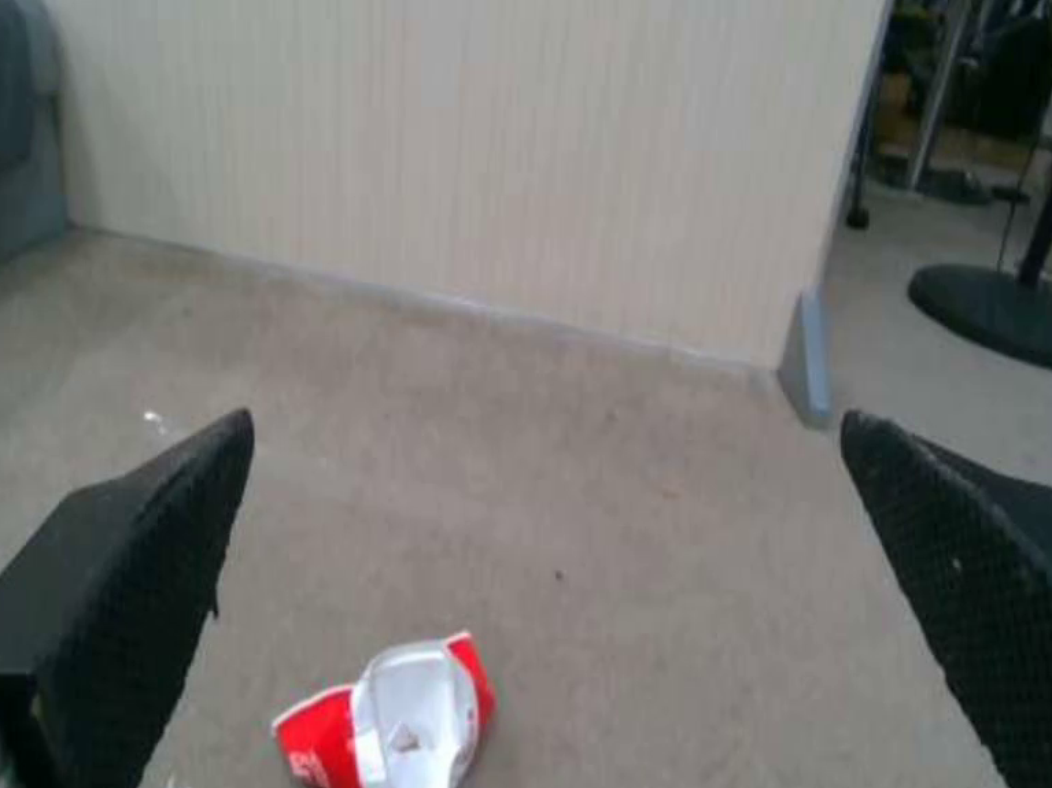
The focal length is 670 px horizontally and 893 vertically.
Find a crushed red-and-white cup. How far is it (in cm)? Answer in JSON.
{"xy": [384, 742], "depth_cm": 43.9}
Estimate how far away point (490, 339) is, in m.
1.04
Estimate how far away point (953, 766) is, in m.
0.54
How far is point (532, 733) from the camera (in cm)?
51.5
